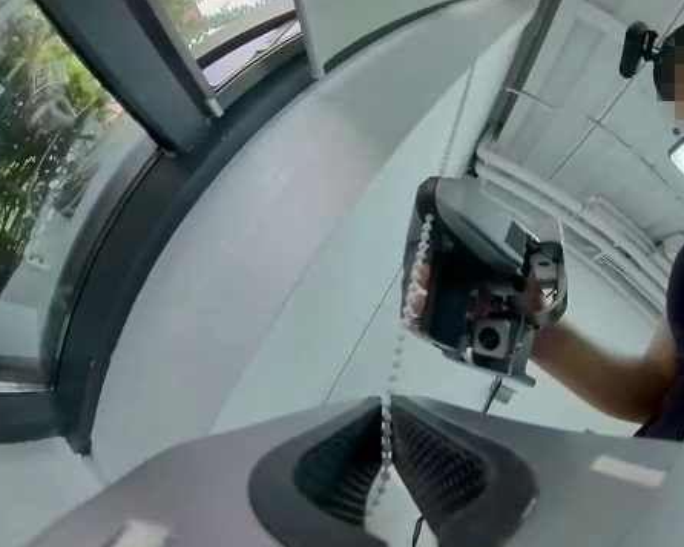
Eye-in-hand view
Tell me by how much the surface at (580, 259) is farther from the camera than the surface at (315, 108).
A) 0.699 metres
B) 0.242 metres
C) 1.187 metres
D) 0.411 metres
C
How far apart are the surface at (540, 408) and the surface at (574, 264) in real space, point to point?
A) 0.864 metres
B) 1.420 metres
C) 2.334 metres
B
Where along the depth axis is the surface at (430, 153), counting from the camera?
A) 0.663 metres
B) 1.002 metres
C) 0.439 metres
C
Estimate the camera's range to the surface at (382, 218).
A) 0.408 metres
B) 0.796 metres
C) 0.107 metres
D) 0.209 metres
A
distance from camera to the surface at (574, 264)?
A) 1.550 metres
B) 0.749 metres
A
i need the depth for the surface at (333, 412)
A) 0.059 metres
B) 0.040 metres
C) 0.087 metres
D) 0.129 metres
C
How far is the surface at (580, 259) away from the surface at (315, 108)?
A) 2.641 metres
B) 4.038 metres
A
